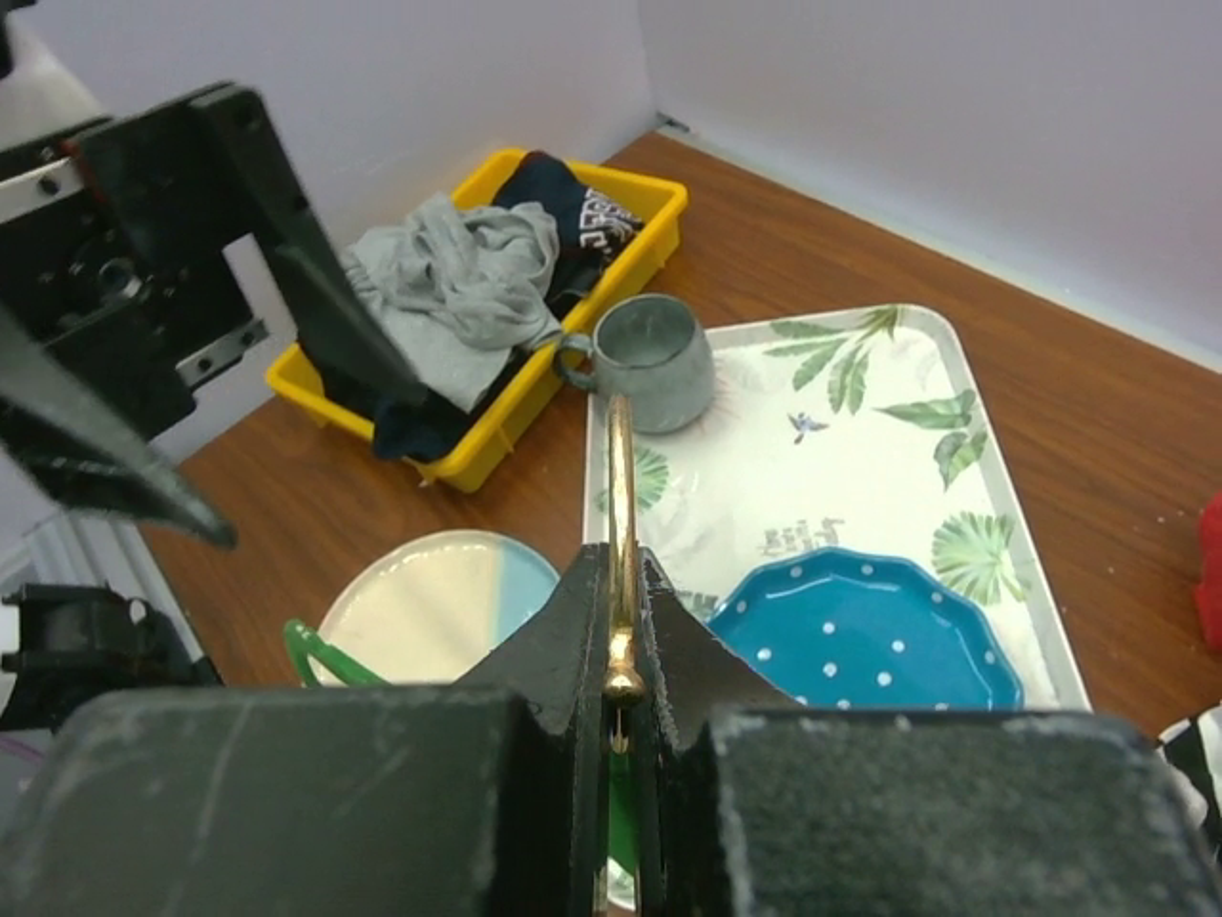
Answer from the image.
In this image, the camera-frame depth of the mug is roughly 60 centimeters.
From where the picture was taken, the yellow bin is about 74 centimeters away.
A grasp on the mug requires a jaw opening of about 9 centimeters.
